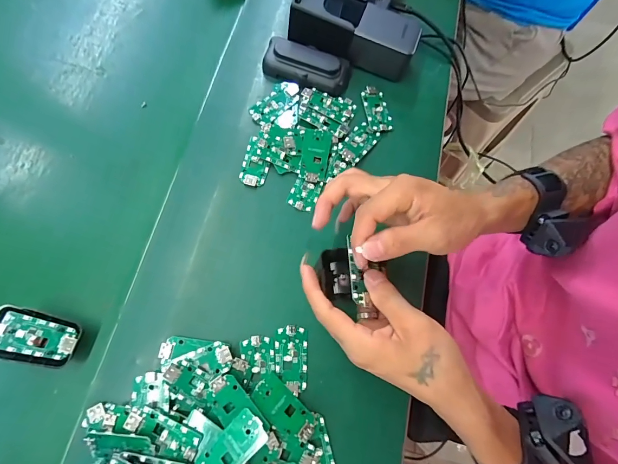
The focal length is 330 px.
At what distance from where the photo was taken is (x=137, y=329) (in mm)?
327

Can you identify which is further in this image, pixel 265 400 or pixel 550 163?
pixel 550 163

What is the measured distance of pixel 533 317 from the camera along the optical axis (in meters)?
0.369

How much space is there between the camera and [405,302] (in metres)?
0.257

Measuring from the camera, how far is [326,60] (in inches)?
15.76

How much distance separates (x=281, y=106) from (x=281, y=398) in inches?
12.55

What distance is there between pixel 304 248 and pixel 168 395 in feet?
0.626

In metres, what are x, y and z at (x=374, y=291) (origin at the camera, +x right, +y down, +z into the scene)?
(0.053, 0.049, 0.266)

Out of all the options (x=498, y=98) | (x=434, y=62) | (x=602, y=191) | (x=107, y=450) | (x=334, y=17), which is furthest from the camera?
(x=498, y=98)

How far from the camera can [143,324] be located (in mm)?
328

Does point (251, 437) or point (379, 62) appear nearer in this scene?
point (251, 437)

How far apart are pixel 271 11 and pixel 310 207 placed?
0.959ft

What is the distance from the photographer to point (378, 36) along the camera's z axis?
385 millimetres

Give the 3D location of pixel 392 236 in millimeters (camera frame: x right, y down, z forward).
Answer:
(65, 4, 255)

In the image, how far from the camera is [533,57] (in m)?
0.634

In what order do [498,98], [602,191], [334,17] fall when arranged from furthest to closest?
1. [498,98]
2. [334,17]
3. [602,191]

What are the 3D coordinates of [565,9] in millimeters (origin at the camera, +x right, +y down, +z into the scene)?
(452, -392, 577)

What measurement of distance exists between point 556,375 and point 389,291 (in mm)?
219

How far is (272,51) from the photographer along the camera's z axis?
1.317ft

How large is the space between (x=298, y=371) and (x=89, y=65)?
17.90 inches

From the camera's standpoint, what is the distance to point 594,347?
282mm

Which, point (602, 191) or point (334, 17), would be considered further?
point (334, 17)

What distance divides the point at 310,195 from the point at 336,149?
66 mm
